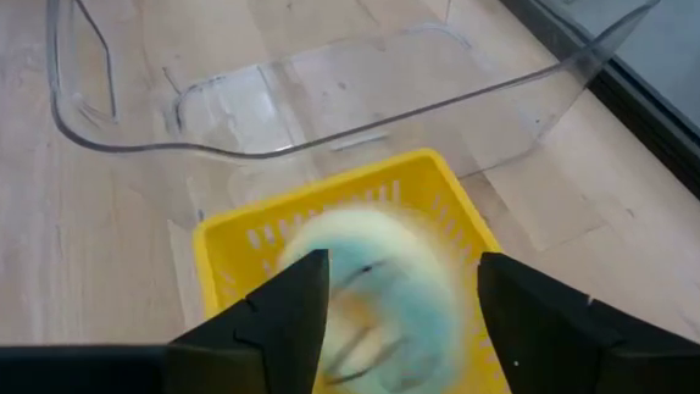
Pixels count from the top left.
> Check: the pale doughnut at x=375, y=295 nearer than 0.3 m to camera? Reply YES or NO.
YES.
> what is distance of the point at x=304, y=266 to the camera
Maybe 0.093 m.
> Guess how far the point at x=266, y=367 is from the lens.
About 0.060 m from the camera.
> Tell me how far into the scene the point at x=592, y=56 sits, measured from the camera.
It's about 0.275 m away.
